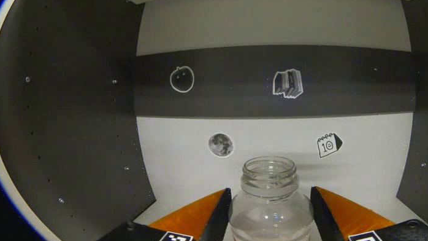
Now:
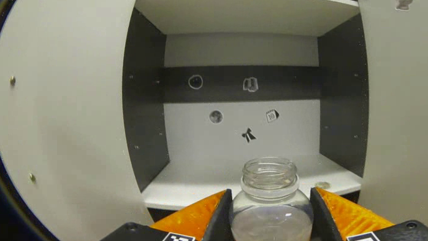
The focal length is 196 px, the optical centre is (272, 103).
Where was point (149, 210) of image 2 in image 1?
hidden
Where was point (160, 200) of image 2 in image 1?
hidden
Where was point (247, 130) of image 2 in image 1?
hidden
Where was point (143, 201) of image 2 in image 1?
hidden
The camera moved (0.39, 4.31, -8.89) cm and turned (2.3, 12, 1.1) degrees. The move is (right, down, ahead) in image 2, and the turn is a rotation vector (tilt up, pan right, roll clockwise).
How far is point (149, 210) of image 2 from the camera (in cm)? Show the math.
In image 1: hidden, so can't triangulate
Depth ≈ 26.6 cm
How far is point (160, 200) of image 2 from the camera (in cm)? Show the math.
In image 1: hidden, so can't triangulate
Depth ≈ 28.5 cm
